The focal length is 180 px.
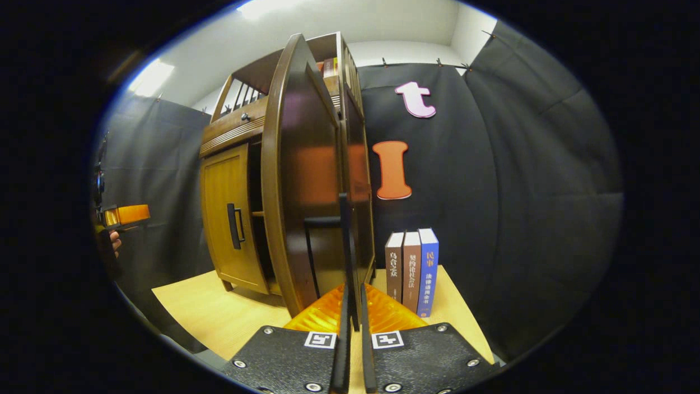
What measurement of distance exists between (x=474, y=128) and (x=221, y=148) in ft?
3.704

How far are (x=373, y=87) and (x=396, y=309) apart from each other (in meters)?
1.092

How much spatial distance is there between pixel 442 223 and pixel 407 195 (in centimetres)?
23.3

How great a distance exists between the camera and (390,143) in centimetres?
81.4

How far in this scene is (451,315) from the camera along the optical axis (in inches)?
13.00

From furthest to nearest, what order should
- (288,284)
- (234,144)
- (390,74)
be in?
(390,74) > (234,144) > (288,284)

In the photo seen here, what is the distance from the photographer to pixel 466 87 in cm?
71.4

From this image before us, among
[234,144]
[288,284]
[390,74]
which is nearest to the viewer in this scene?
[288,284]

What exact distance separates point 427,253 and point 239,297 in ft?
2.304

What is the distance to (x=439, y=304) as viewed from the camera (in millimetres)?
406

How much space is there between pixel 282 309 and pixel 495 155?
120.8cm

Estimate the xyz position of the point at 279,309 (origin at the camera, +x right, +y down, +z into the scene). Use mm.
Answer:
(-237, 426, 454)

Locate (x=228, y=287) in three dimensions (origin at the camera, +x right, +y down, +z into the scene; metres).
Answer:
(-0.523, 0.434, 0.541)

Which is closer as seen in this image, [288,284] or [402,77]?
[288,284]

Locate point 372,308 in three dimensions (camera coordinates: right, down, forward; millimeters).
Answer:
(13, 76, 87)

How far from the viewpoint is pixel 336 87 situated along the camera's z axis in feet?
1.200

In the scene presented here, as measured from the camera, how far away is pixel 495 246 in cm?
66.9

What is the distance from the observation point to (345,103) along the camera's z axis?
1.253 ft

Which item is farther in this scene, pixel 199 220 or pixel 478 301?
pixel 199 220

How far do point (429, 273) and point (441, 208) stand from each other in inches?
19.56

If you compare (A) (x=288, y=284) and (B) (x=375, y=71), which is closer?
(A) (x=288, y=284)

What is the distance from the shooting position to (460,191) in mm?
742

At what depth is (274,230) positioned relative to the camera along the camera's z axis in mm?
115
